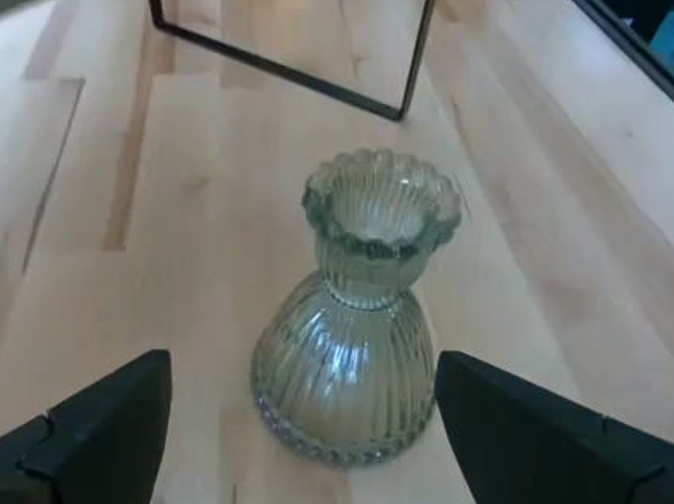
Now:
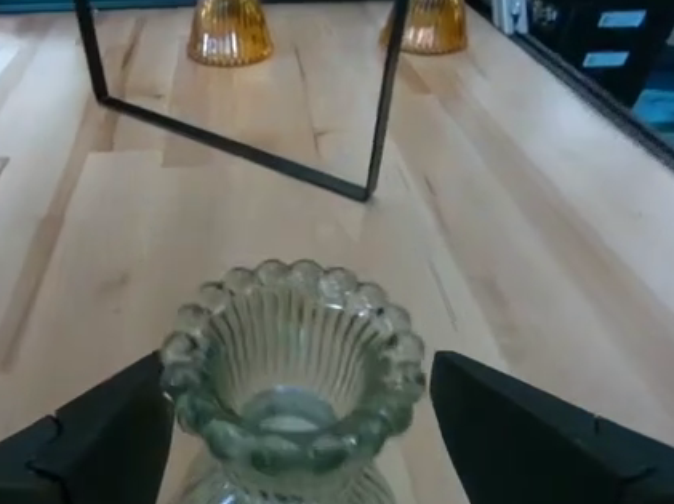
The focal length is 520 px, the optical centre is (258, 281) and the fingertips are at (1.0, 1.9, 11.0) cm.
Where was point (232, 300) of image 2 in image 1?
[339, 173]
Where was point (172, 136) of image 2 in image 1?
[225, 60]
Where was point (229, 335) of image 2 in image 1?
[338, 193]
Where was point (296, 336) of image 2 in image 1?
[378, 197]
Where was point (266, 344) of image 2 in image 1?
[360, 201]
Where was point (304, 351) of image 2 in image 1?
[383, 205]
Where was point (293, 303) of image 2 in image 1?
[377, 177]
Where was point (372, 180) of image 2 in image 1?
[406, 101]
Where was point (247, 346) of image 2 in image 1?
[348, 201]
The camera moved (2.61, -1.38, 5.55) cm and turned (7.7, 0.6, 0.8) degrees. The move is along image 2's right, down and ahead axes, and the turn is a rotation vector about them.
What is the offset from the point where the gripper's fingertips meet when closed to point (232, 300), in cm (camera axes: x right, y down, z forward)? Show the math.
In image 1: (339, 173)
Lens distortion: small
Without the rotation = (339, 173) rotated by (-7.7, -0.6, -0.8) degrees = (331, 243)
Parallax in x = 331 - 232 = 99 px
Pixels from centre = 331 - 258 = 73 px
Depth = (focal length * move right - pixels from centre * move ahead) / parallax = (520 * 2.61 - 73 * 5.55) / 99 = (1357.2 - 405.15) / 99 = 952.05 / 99 = 9.6 cm
Right of the camera = (x - centre x) * depth / focal length = (232 - 258) * 9.6 / 520 = -0.5 cm
Down from the camera = (y - centre y) * depth / focal length = (300 - 281) * 9.6 / 520 = 0.4 cm
Offset = (right, down, depth) - fingertips = (-0.5, 0.4, 9.6) - (1.0, 1.9, 11.0) = (-1.5, -1.5, -1.4) cm
If I closed now, would that point be between the fingertips? no
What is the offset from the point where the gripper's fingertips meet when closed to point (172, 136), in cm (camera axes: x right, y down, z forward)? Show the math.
In image 1: (225, 60)
Lens distortion: small
Without the rotation = (225, 60) rotated by (-7.7, -0.6, -0.8) degrees = (219, 139)
Parallax in x = 219 - 172 = 47 px
Pixels from centre = 219 - 258 = -39 px
Depth = (focal length * move right - pixels from centre * move ahead) / parallax = (520 * 2.61 - (-39) * 5.55) / 47 = (1357.2 - (-216.45)) / 47 = 1573.65 / 47 = 33.5 cm
Right of the camera = (x - centre x) * depth / focal length = (172 - 258) * 33.5 / 520 = -5.5 cm
Down from the camera = (y - centre y) * depth / focal length = (136 - 281) * 33.5 / 520 = -9.3 cm
Offset = (right, down, depth) - fingertips = (-5.5, -9.3, 33.5) - (1.0, 1.9, 11.0) = (-6.5, -11.2, 22.5) cm
If I closed now, would that point be between the fingertips? no
